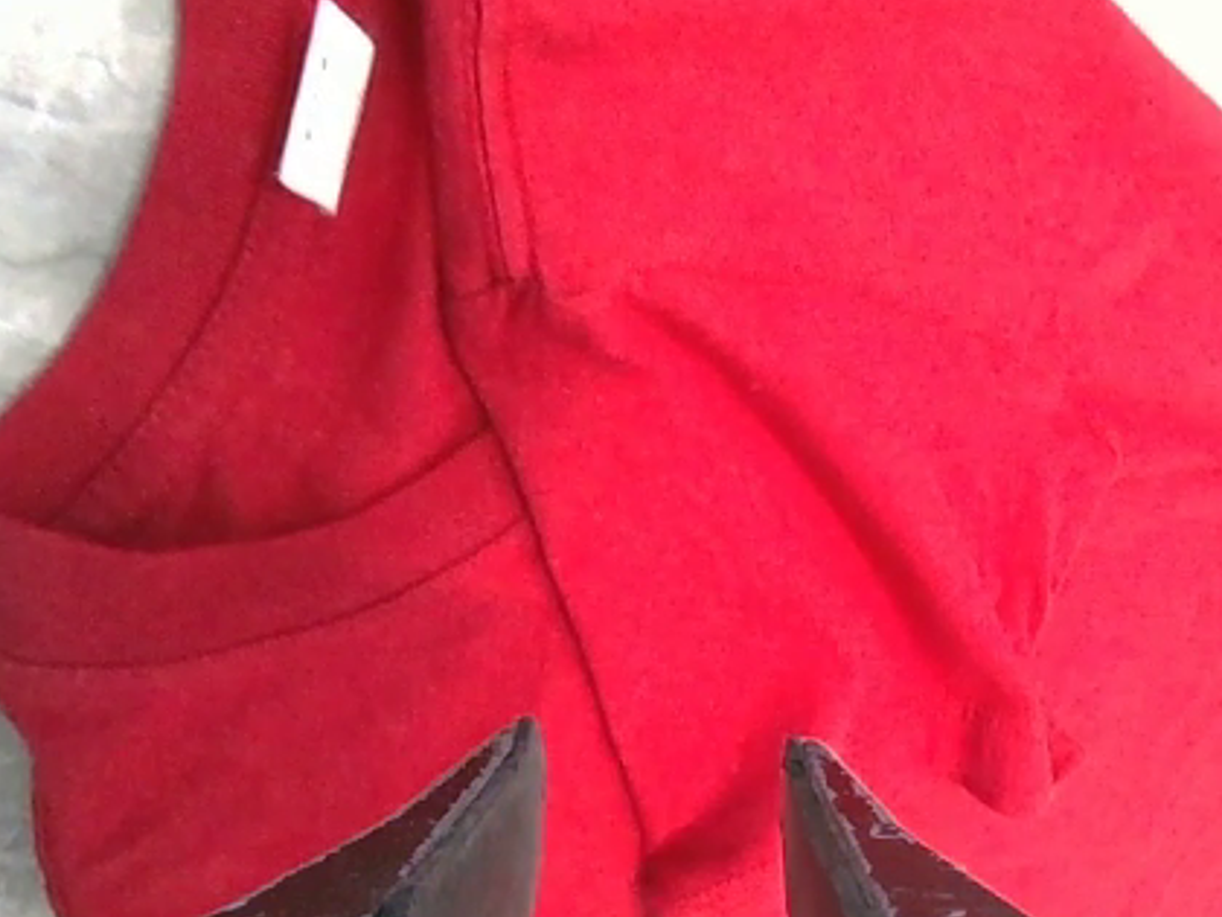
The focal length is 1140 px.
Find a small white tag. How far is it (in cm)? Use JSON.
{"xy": [338, 62], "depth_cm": 17.1}
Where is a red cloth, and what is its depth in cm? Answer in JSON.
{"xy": [798, 339], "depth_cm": 24.4}
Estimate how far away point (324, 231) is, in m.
0.181
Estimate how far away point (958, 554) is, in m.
0.292
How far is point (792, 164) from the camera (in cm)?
23.1
